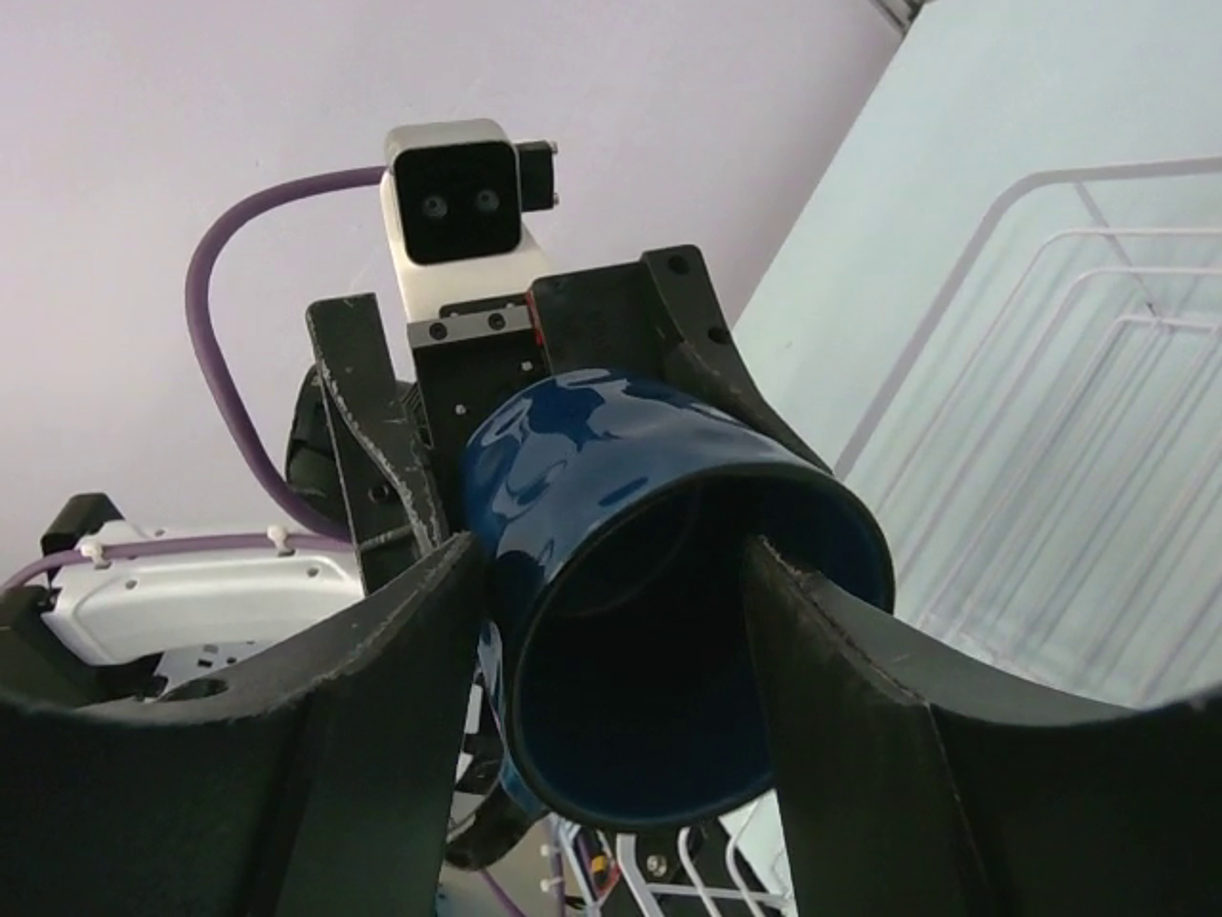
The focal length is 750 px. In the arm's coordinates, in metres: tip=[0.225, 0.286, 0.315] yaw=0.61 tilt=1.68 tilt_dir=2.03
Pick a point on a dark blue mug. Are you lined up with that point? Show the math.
Dark blue mug: pixel (617, 495)
Where the gripper would land if it went straight down: right of the image
Error right in the image ≈ 0.015 m, after correcting for the viewing angle (in raw pixels, the point is left of the landing spot)
Error up in the image ≈ -0.004 m
Image right, in the arm's axes = (cos(yaw), sin(yaw)) = (cos(0.61), sin(0.61)) = (0.820, 0.573)
Image up, in the arm's axes = (-sin(yaw), cos(yaw)) = (-0.573, 0.820)
Move = error right · image right + error up · image up = 0.015 · (0.820, 0.573) + (-0.004) · (-0.573, 0.820) = (0.015, 0.005) m
Target = tip + move = (0.225, 0.286) + (0.015, 0.005) = (0.240, 0.291) m
Length of the move = √(0.015² + 0.005²) = 0.016 m
Lined up (within 0.02 m)? 0.016 < 0.02, so yes
